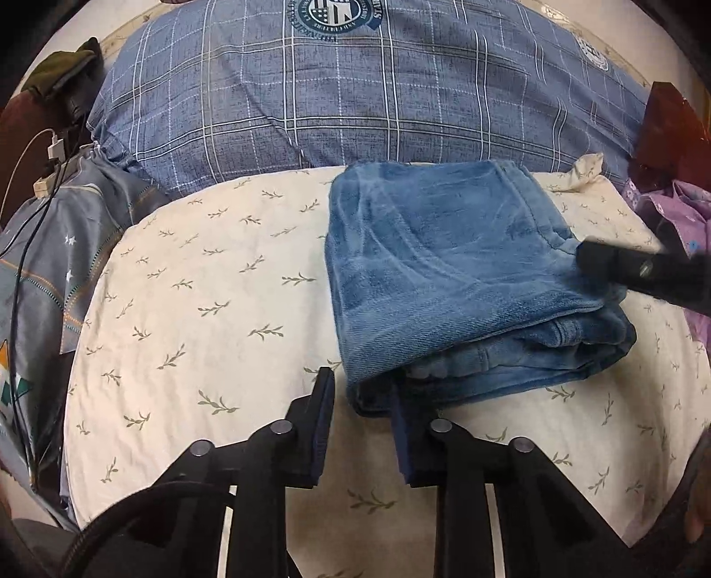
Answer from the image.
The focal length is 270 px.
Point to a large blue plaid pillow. 355,98
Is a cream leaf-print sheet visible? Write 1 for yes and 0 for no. 1
